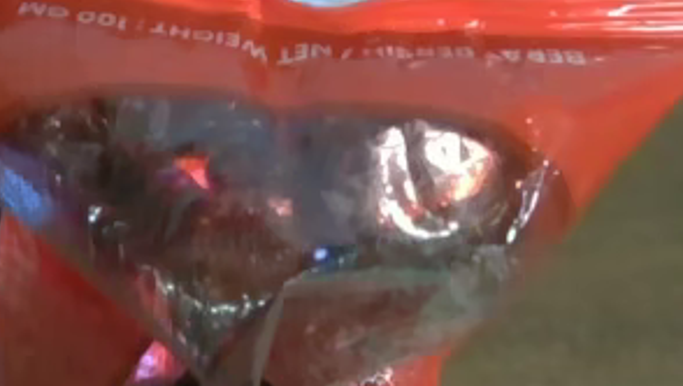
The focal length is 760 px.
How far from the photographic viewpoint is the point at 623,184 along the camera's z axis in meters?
0.262

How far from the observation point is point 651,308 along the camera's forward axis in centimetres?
24.8

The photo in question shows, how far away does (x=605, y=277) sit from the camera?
0.249 metres

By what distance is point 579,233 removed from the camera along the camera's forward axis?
25.4cm

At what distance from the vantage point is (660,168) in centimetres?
26.6

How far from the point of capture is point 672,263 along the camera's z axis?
25.4cm

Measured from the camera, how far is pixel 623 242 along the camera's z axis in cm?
25.4

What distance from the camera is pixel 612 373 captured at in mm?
239

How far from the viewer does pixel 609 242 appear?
0.832 feet
